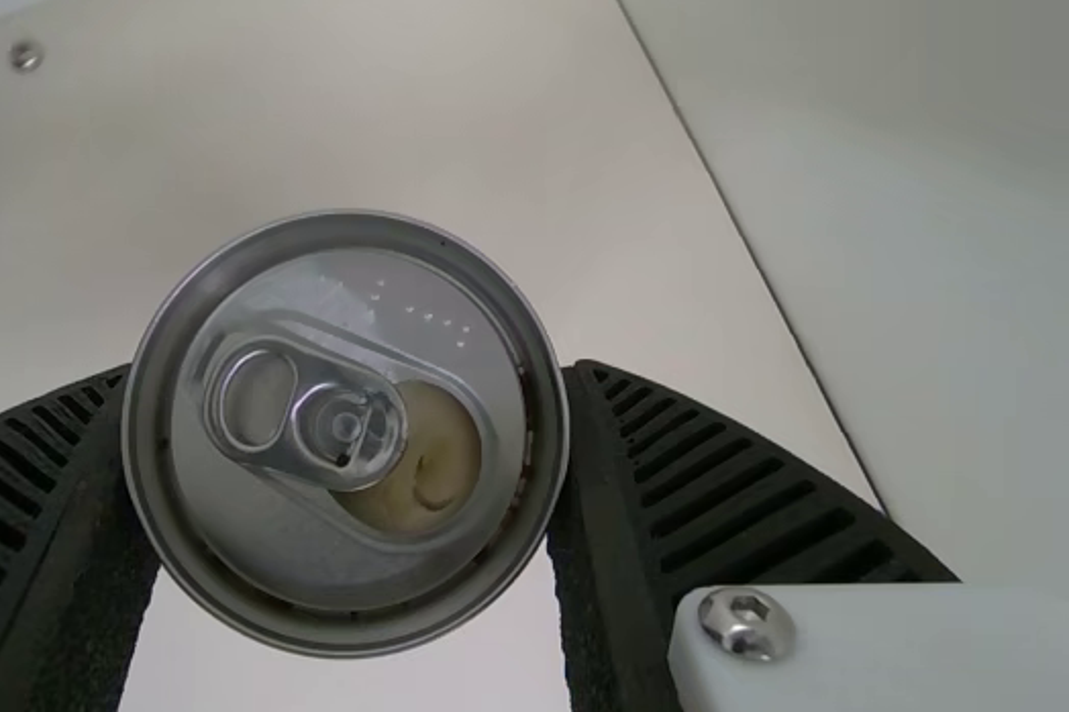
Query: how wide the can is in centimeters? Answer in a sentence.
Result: The real-world width of the can is close to 5.4 centimeters.
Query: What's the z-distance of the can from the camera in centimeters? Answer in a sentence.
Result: Along the camera's viewing axis, the can is 9.7 centimeters out.
